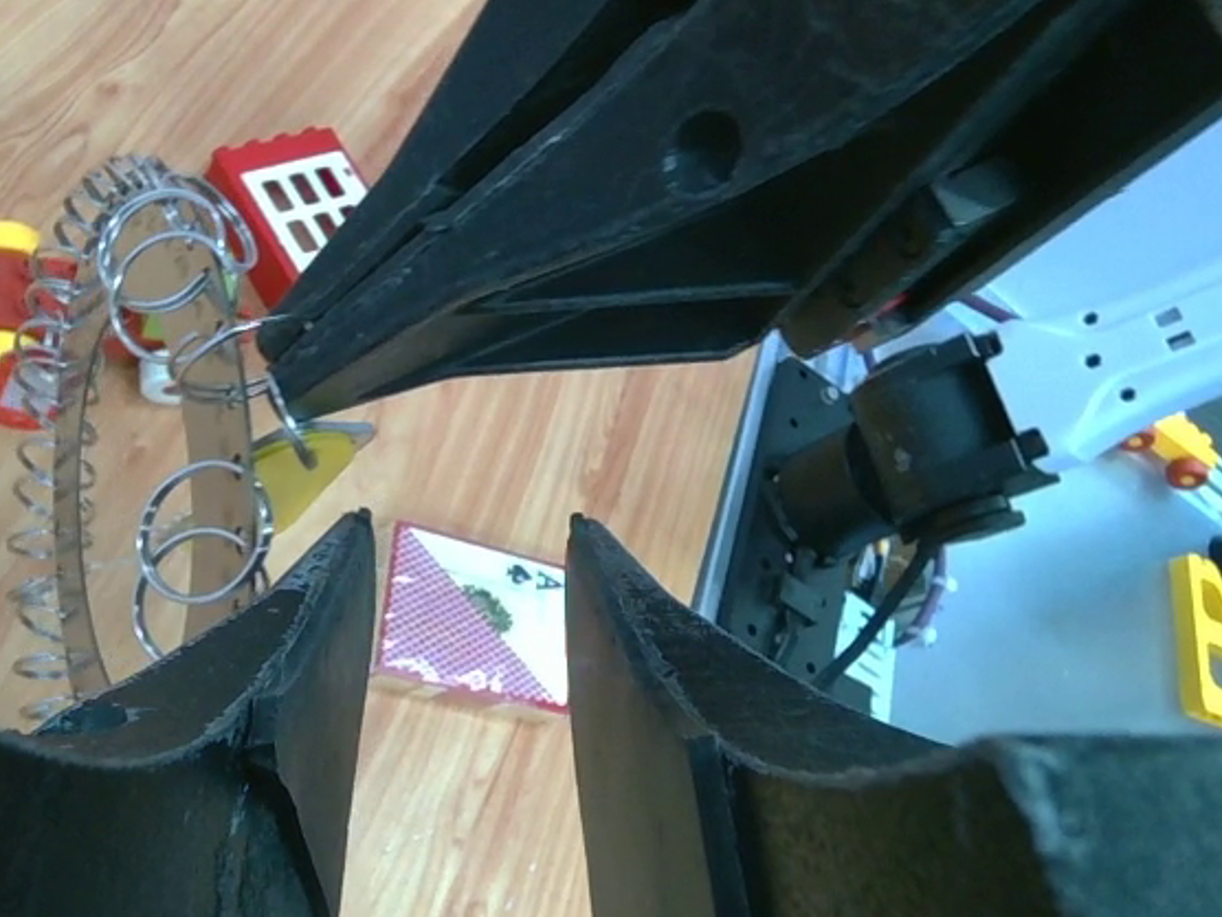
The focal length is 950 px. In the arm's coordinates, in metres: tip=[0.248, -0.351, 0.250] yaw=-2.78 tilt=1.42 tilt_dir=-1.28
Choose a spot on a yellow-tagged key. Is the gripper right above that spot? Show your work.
Yellow-tagged key: at (295, 482)
Going straight down, the gripper lands at: (182, 766)
Offset right in the image ≈ -0.024 m, ignoring height (the point only appears right of the landing spot because of the viewpoint)
Offset up in the image ≈ 0.012 m
Image right, in the arm's axes = (cos(yaw), sin(yaw)) = (cos(-2.78), sin(-2.78)) = (-0.935, -0.354)
Image up, in the arm's axes = (-sin(yaw), cos(yaw)) = (0.354, -0.935)
Move = offset right · image right + offset up · image up = -0.024 · (-0.935, -0.354) + 0.012 · (0.354, -0.935) = (0.027, -0.003) m
Target = tip + move = (0.248, -0.351) + (0.027, -0.003) = (0.275, -0.354) m
Distance to move = √(0.027² + (-0.003)²) = 0.027 m
Lined up (within 0.02 m)? 0.027 ≥ 0.02, so no
